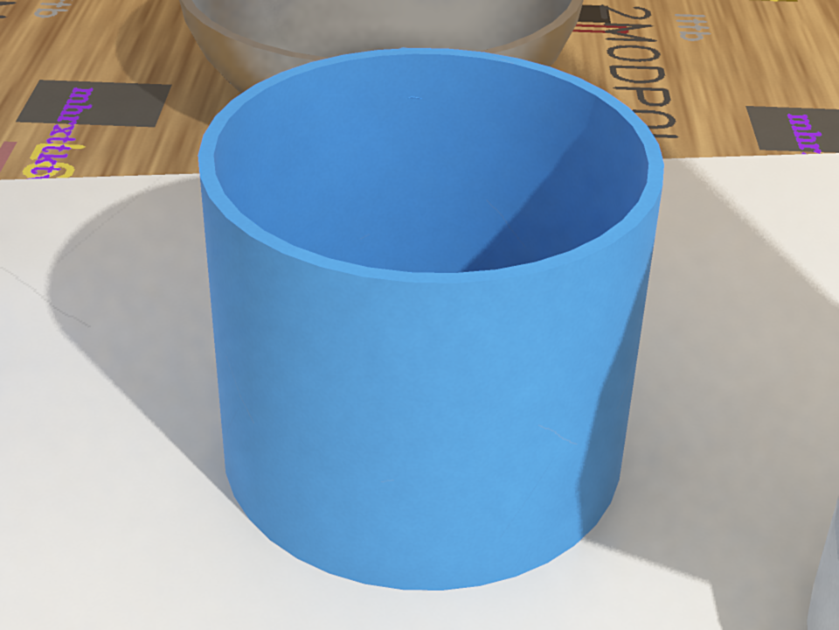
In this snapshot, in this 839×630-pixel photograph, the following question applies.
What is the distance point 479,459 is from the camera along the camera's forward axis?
0.849 feet

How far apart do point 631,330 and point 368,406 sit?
56mm

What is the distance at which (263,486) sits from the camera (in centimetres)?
28.1

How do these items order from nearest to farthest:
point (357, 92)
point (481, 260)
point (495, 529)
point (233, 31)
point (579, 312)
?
point (579, 312) < point (495, 529) < point (357, 92) < point (481, 260) < point (233, 31)

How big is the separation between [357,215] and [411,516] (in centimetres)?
8.7

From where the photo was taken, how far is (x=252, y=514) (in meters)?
0.291

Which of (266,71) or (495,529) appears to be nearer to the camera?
(495,529)

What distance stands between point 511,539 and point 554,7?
224mm

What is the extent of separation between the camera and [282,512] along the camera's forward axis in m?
0.280

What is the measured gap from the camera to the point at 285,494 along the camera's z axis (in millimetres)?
276

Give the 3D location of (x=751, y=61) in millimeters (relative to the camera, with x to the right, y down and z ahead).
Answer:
(117, -89, 483)

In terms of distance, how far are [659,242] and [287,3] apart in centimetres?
16.6

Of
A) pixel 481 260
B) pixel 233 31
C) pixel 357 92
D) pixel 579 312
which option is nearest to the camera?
pixel 579 312

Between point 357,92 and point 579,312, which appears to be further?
point 357,92

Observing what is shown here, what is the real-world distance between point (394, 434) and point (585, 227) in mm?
80

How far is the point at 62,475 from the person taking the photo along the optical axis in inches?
11.96

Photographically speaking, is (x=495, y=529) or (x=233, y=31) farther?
(x=233, y=31)

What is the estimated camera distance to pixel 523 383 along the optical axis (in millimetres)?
251

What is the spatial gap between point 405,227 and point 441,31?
163mm

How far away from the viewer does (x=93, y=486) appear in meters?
0.301

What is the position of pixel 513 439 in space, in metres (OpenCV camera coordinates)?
(0.018, 0.024, 0.258)

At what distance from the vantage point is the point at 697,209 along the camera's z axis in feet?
1.308

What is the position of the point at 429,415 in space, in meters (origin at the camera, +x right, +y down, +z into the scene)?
(0.002, 0.018, 0.251)
